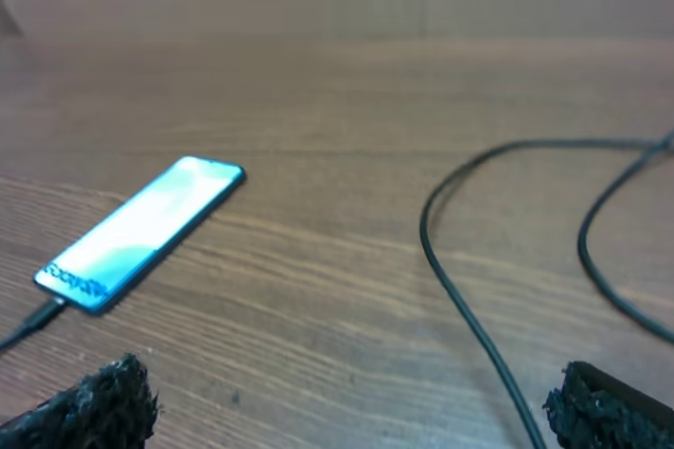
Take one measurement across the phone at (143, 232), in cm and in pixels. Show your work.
True size: about 15.7 cm
Opposite edges: (63, 298), (228, 163)
Size in pixels = sqrt((228 - 63)^2 + (298 - 163)^2) = 213 px
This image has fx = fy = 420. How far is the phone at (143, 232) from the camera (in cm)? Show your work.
Distance from the camera = focal length * true size / size in pixels = 420 * 15.7 / 213 = 31.0 cm
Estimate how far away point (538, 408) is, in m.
0.190
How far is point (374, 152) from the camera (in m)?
0.361
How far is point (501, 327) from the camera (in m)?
0.223
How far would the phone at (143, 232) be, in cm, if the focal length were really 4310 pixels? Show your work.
Distance from the camera = focal length * true size / size in pixels = 4310 * 15.7 / 213 = 317.7 cm
